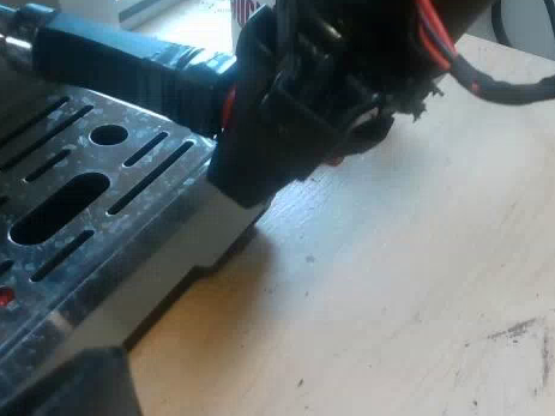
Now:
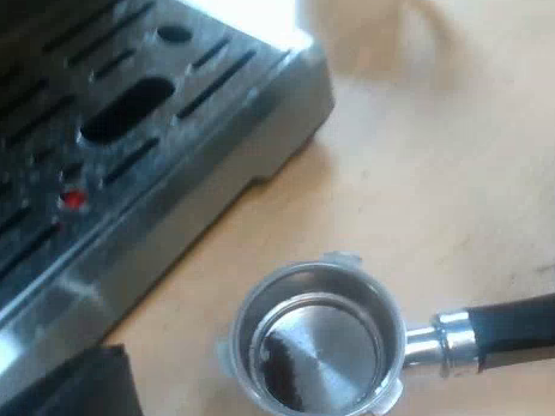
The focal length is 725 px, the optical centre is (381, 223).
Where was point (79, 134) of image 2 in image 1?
[9, 236]
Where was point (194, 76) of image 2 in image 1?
[130, 169]
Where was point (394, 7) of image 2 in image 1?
hidden
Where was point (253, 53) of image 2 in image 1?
[189, 145]
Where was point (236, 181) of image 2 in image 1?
[175, 271]
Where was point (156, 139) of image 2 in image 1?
[89, 232]
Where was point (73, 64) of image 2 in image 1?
[6, 169]
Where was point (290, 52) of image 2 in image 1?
hidden
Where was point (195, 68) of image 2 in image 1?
[131, 163]
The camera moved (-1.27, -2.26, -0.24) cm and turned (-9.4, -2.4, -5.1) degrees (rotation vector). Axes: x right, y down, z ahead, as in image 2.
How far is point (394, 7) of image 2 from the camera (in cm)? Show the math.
In image 1: hidden, so can't triangulate
Estimated depth ≈ 51.5 cm
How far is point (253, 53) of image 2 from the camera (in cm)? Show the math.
In image 1: (189, 145)
Lens distortion: small
With the camera's turn undone = (189, 145) rotated by (9.4, 2.4, 5.1) degrees = (229, 7)
Shift in y = 7 - 53 = -46 px
Pixels from centre = 7 - 223 = -216 px
Depth = (focal length × move down - pixels from centre × move ahead) / shift = (725 × (-2.26) - (-216) × (-0.24)) / (-46) = (-1638.5 - 51.84) / (-46) = -1690.34 / (-46) = 36.7 cm
